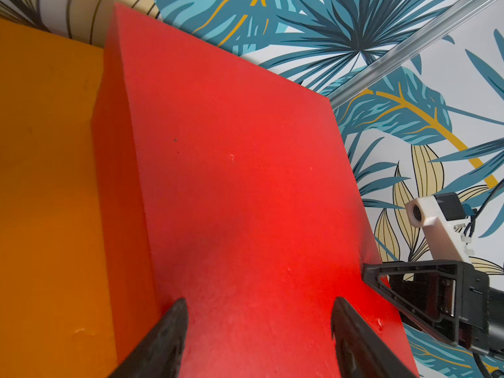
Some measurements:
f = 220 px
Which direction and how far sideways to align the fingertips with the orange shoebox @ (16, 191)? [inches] Left: 6.9 in
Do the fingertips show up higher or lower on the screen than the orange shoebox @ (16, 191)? Lower
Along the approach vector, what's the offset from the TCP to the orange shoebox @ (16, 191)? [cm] 7.5 cm
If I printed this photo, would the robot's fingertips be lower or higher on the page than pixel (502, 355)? Higher
